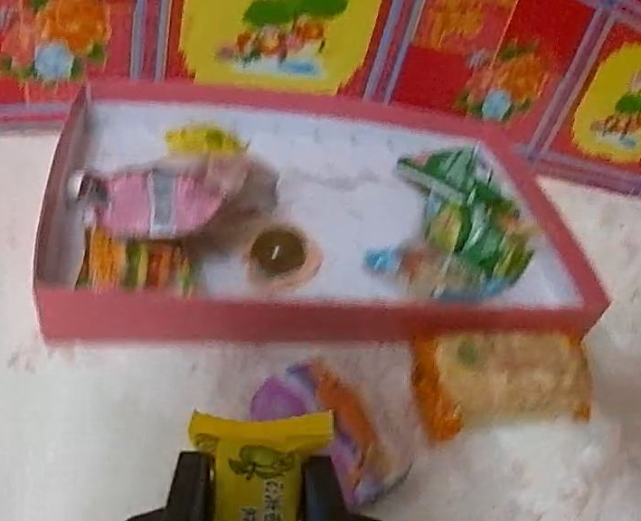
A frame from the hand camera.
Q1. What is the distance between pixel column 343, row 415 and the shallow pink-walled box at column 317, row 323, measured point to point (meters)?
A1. 0.043 meters.

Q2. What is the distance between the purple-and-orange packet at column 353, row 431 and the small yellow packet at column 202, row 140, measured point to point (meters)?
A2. 0.184 meters.

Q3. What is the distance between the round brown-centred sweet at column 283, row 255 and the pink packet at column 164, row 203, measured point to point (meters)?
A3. 0.069 meters.

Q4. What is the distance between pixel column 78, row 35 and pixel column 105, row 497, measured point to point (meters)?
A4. 0.245 meters.

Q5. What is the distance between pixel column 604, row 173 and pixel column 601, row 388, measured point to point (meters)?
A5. 0.251 meters.

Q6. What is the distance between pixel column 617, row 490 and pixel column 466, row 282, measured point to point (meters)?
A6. 0.128 meters.

